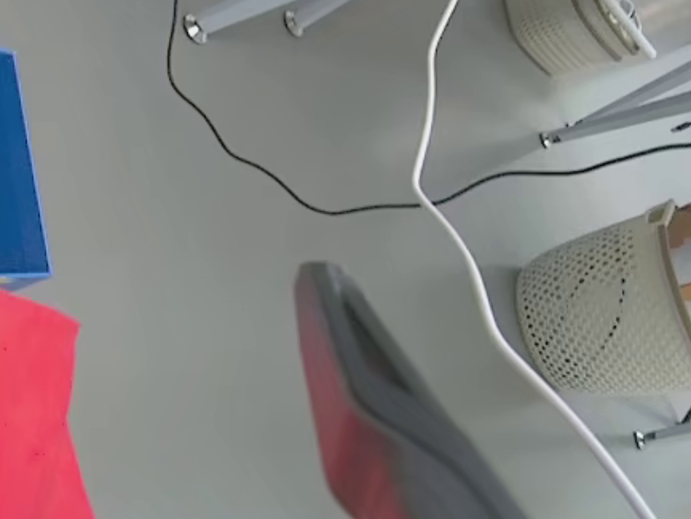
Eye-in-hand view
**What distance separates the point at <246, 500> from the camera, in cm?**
Approximately 92.2 centimeters.

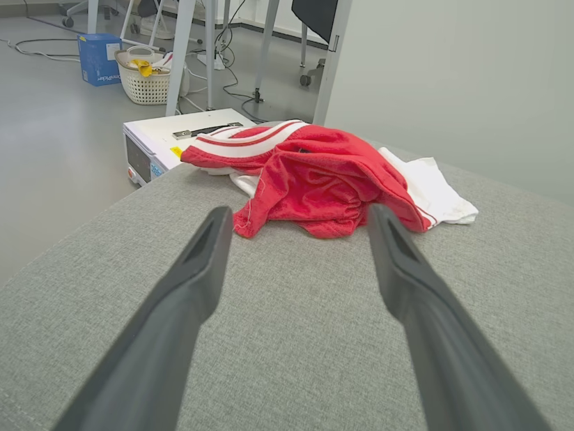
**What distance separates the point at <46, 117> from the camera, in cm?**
Approximately 111.1 centimeters.

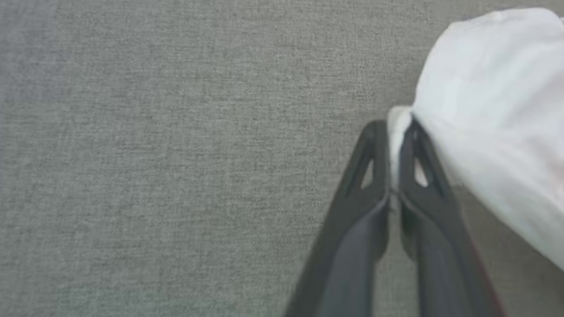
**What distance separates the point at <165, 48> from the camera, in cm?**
Approximately 18.9 centimeters.

